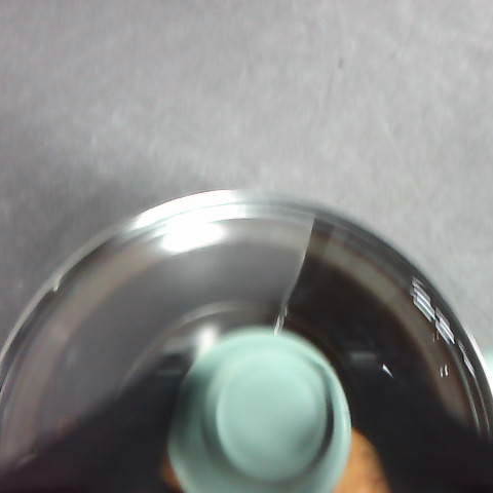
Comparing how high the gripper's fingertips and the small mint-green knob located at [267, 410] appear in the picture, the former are higher.
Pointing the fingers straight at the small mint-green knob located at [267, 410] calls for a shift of 0.1 centimeters left and 0.3 centimeters down.
